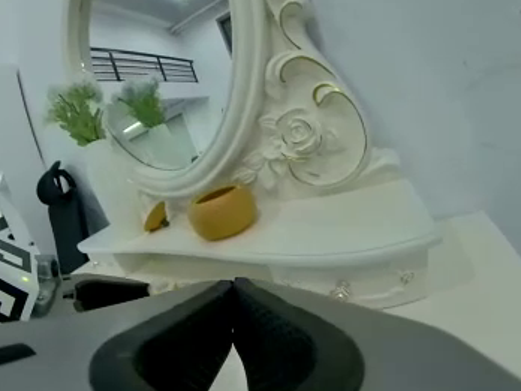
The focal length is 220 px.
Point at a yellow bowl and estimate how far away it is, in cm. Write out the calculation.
Location: (222, 211)
Edges: (193, 227), (254, 200)
Apparent size = √((254 − 193)² + (227 − 200)²) = 67 px
Actual size ≈ 9.2 cm
Distance from the camera = focal length × actual size / apparent size = 220 × 9.2 / 67 = 30.2 cm
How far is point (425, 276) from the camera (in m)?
0.172
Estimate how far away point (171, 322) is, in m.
0.067
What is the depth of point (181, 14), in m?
0.384
